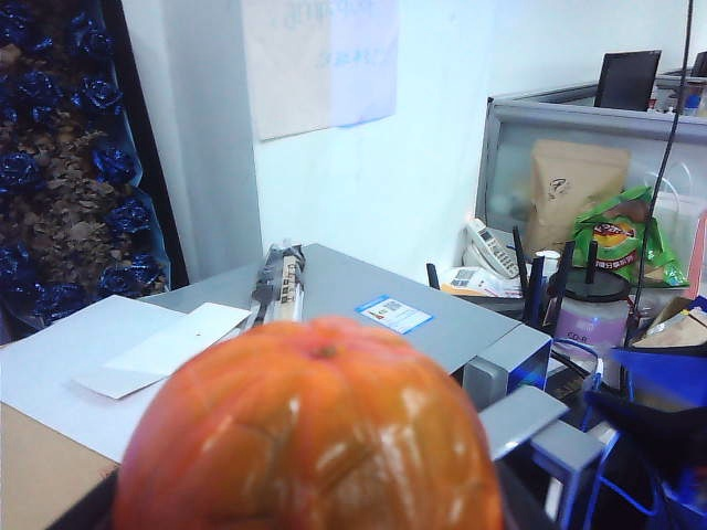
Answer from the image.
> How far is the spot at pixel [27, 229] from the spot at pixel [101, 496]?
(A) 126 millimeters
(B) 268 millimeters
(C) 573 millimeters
C
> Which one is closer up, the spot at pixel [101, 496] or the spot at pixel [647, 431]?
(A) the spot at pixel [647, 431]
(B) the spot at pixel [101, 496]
B
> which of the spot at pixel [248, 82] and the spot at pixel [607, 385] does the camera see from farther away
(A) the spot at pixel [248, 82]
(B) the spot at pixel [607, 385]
B
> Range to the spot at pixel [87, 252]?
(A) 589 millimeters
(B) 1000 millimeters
A
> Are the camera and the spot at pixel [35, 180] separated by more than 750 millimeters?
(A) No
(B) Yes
A
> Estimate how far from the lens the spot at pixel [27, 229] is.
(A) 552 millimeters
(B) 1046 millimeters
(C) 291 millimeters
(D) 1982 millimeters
A
